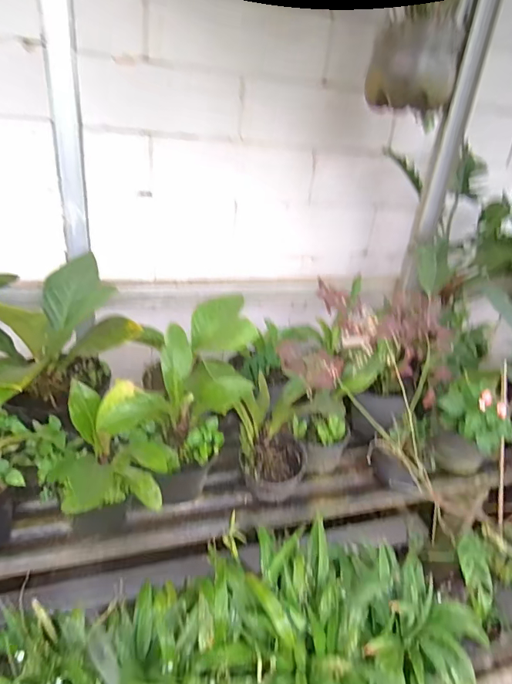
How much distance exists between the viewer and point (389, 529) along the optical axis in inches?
52.32

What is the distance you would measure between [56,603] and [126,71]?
147.4 centimetres

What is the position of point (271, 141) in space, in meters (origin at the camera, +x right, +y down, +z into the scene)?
(0.056, -0.746, 1.633)

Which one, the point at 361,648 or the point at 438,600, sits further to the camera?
the point at 438,600

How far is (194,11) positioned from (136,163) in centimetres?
48.8

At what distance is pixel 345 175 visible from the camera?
178.6cm

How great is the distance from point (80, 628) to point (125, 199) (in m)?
1.29

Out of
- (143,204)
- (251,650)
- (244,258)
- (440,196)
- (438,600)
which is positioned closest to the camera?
(251,650)

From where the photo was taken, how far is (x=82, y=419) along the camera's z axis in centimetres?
88.3

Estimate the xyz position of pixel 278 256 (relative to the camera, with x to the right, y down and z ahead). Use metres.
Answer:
(0.094, -0.353, 1.816)

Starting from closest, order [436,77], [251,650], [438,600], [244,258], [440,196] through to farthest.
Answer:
[251,650]
[438,600]
[436,77]
[440,196]
[244,258]

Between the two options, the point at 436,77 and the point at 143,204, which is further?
the point at 143,204

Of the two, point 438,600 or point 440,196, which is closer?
point 438,600

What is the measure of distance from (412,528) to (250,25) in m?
1.64

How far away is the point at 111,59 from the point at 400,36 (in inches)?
33.85

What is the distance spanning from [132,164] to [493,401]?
4.425 feet

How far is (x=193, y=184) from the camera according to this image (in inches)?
63.55

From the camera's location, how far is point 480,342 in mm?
1427

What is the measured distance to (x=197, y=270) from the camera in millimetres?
1751

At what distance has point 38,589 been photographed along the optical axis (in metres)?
0.89

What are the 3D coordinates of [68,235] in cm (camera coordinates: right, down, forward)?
(-66.6, -37.6, 155.3)

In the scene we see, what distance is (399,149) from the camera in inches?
60.78

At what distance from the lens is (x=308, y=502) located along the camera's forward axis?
1087 mm
